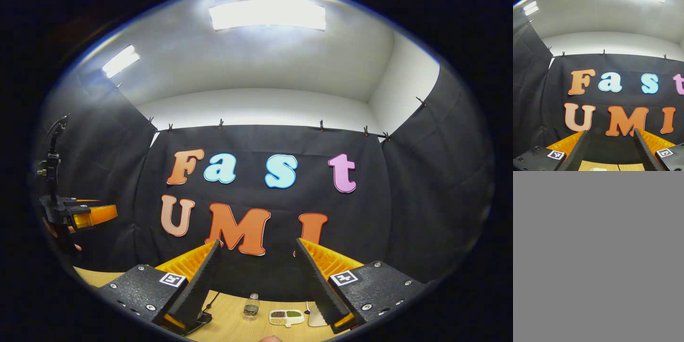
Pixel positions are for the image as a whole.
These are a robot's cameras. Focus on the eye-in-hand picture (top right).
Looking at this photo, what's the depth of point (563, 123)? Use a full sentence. The range from the camera to point (563, 123) is 854 millimeters.
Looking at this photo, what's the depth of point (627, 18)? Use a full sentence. The range from the camera to point (627, 18) is 1387 millimeters.
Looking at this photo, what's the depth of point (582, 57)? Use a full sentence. The range from the camera to point (582, 57) is 1091 millimeters.
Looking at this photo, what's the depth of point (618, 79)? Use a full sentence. The range from the camera to point (618, 79) is 908 millimeters.
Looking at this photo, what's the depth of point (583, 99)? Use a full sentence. The range from the camera to point (583, 99) is 891 millimeters.
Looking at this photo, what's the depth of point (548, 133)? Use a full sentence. The range from the camera to point (548, 133) is 761 millimeters.
